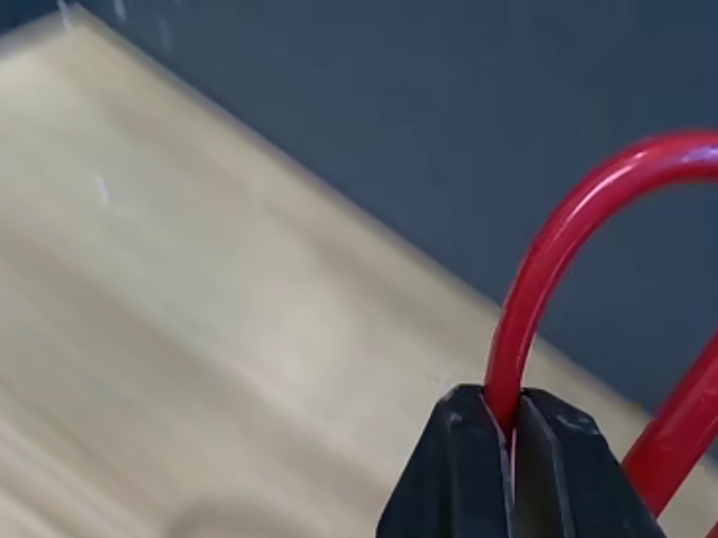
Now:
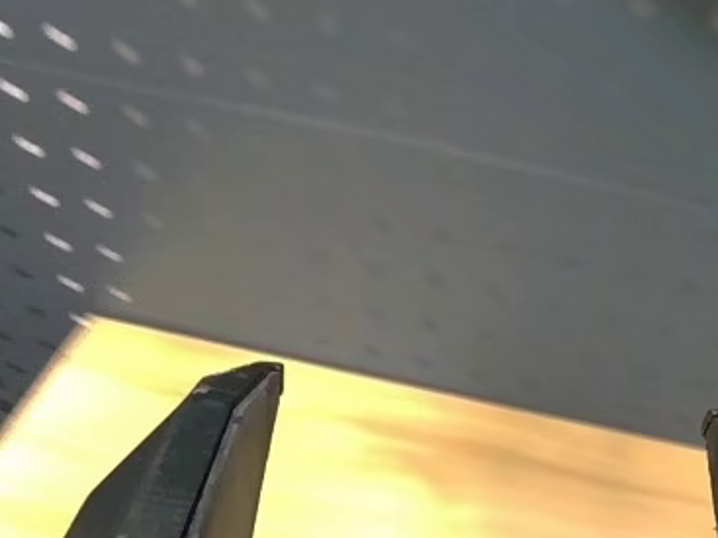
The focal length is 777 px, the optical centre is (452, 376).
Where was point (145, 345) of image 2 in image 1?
[121, 68]
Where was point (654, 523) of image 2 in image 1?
hidden
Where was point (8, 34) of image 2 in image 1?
out of view
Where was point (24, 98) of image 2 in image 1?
out of view
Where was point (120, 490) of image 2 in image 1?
on the gripper
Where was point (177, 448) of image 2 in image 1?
on the gripper
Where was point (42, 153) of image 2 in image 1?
out of view
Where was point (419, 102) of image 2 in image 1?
out of view
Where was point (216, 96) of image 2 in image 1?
out of view
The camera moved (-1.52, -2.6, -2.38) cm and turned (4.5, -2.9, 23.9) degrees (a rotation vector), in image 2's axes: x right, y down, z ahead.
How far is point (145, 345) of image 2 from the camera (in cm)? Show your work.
In image 1: (121, 68)
Lens distortion: small
Corrected for the turn = (121, 68) rotated by (-4.5, 2.9, -23.9) degrees = (92, 285)
Disparity in y = 285 - 345 = -60 px
Pixels from centre = 285 - 376 = -91 px
Depth = (focal length · move down - pixels from centre · move ahead) / disparity = (777 · (-2.6) - (-91) · (-2.38)) / (-60) = (-2020.2 - 216.58) / (-60) = -2236.78 / (-60) = 37.3 cm
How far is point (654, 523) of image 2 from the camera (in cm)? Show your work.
In image 1: hidden, so can't triangulate
Depth by eye ≈ 31.1 cm
